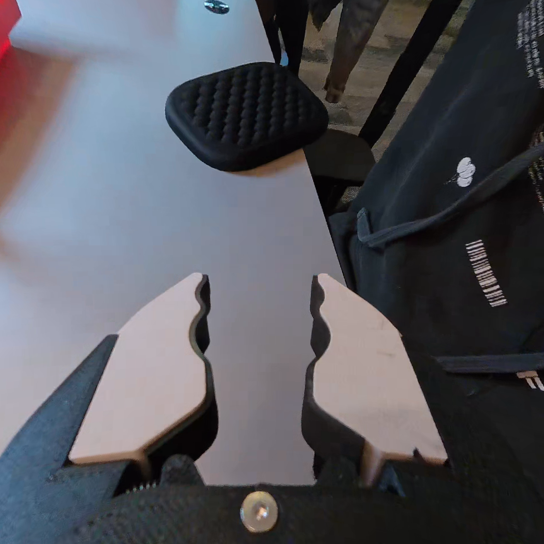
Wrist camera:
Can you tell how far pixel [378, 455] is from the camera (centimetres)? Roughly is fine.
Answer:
roughly 6 centimetres
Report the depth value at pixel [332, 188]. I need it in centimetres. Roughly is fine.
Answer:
roughly 47 centimetres
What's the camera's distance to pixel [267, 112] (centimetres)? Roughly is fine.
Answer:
roughly 36 centimetres
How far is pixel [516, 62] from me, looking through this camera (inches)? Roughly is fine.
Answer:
roughly 9 inches
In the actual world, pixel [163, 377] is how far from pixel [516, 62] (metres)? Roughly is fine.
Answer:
roughly 0.28 metres
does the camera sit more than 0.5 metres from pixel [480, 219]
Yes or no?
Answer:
no
